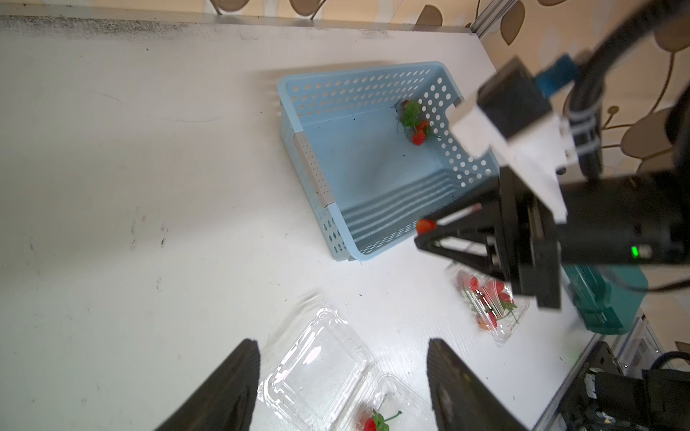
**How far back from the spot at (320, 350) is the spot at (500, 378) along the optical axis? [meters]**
roughly 0.083 meters

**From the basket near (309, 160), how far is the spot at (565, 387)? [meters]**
roughly 0.548 meters

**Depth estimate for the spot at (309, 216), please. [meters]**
roughly 0.321 meters

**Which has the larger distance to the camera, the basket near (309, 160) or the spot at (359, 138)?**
the spot at (359, 138)

